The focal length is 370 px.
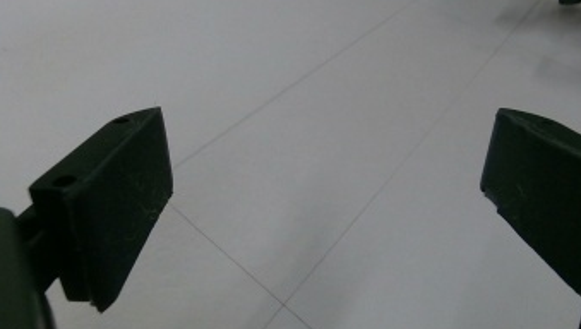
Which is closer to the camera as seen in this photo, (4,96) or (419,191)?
(419,191)

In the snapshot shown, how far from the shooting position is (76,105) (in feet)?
0.746

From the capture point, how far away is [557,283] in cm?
17.8

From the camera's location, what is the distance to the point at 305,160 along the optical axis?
0.704 feet

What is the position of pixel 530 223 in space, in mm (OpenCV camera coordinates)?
(54, 13, 81)

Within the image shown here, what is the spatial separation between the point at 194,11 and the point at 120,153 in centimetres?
26.3

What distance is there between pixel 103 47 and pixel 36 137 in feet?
0.291

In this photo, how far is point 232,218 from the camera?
18.6 centimetres

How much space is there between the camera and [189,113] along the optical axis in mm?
231

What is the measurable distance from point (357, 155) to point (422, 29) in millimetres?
169

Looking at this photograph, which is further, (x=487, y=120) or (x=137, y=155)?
(x=487, y=120)

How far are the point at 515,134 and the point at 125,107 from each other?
0.213 m

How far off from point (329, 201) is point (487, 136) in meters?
0.125

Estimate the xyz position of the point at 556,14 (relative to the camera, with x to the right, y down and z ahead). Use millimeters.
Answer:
(274, -155, 369)

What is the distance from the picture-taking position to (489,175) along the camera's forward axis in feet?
0.307

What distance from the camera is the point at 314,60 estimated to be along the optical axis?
0.905 ft

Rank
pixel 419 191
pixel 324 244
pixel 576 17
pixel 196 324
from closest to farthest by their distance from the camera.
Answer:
pixel 196 324
pixel 324 244
pixel 419 191
pixel 576 17

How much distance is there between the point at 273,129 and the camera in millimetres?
228

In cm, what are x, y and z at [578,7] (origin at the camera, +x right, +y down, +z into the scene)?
(31.1, -16.9, 38.4)

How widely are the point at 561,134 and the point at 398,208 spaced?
0.125m

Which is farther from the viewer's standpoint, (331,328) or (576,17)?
(576,17)

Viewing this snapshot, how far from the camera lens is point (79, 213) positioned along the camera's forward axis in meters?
0.066

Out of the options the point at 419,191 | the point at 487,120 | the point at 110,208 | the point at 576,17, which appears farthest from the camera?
the point at 576,17
